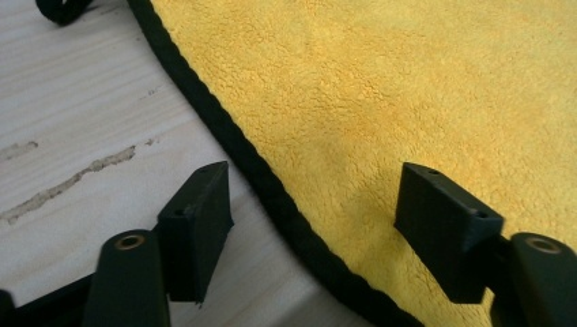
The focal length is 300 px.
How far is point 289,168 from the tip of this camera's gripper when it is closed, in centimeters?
1.2

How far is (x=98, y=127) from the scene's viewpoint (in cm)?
11.9

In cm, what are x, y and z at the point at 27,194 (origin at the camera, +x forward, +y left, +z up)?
(10.5, 9.3, -1.1)

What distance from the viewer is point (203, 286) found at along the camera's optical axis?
7.0cm

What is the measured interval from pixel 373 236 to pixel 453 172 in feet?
0.152

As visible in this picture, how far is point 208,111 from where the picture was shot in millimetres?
125

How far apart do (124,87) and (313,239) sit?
0.339ft

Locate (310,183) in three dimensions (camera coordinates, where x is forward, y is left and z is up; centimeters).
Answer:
(11.5, -0.9, -0.8)

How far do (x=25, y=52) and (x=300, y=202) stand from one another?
14.2 centimetres

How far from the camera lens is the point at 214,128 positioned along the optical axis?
122 mm

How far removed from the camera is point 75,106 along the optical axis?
123 mm

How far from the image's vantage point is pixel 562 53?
0.158 m

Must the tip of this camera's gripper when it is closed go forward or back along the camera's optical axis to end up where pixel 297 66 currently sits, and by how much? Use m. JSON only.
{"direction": "forward", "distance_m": 0.029}

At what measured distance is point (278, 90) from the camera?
0.134 meters

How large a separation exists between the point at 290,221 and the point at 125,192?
6.2 centimetres

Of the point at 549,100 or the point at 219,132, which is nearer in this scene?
the point at 219,132

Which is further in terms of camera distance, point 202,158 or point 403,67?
point 403,67

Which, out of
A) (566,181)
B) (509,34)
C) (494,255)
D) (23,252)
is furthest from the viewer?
(509,34)

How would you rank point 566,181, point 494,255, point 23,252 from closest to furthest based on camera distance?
point 494,255 < point 23,252 < point 566,181

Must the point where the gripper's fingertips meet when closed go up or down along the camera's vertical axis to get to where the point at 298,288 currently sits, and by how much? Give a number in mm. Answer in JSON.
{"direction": "down", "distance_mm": 35}

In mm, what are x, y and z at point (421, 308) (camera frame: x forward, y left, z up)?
(98, -45, -49)

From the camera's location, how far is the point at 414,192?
8.5 cm

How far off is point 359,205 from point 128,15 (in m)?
0.146

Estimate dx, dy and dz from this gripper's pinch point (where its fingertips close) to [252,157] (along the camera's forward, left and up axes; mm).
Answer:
(5, 24, 9)

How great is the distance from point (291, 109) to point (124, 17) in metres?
0.100

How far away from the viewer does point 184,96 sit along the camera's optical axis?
5.06 inches

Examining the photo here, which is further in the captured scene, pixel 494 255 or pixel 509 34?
pixel 509 34
